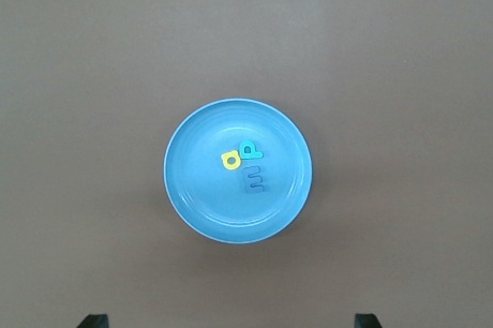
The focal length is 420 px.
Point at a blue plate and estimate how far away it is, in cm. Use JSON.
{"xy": [238, 173], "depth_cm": 57.0}
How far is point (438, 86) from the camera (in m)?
0.557
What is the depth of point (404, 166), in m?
0.576
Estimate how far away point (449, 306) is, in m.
0.613
